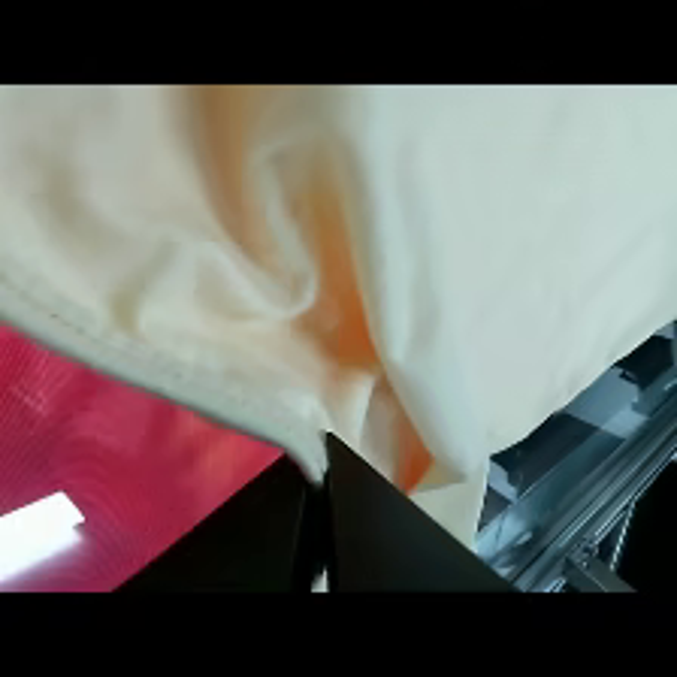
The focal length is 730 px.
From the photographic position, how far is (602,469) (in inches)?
23.52

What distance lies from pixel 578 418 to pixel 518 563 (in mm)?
110

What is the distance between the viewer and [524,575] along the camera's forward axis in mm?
506

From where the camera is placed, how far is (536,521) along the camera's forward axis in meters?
0.511

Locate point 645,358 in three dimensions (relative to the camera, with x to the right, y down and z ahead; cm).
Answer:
(26.3, 0.7, 58.0)

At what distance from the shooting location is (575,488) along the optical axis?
0.568 metres

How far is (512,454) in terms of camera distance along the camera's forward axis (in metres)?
0.452

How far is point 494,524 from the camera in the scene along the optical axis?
41.9 cm

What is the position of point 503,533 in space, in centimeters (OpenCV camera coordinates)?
(11.4, 11.2, 44.2)

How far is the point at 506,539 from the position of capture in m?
0.453

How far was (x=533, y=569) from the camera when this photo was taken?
51.1 cm

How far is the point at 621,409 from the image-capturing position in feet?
1.798

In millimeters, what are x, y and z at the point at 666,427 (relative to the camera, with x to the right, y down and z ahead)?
(328, 73, 678)
